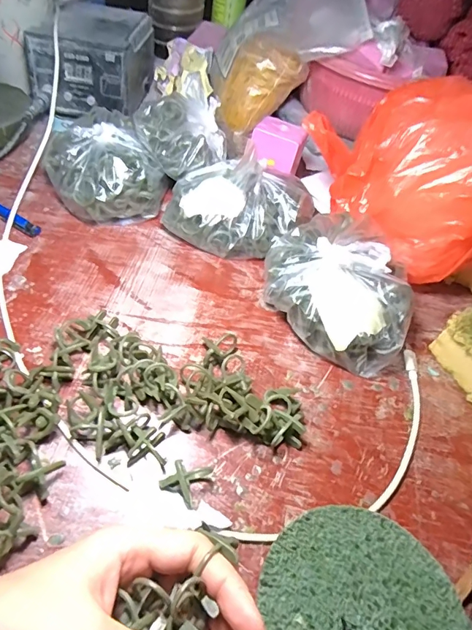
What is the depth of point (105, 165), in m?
0.380
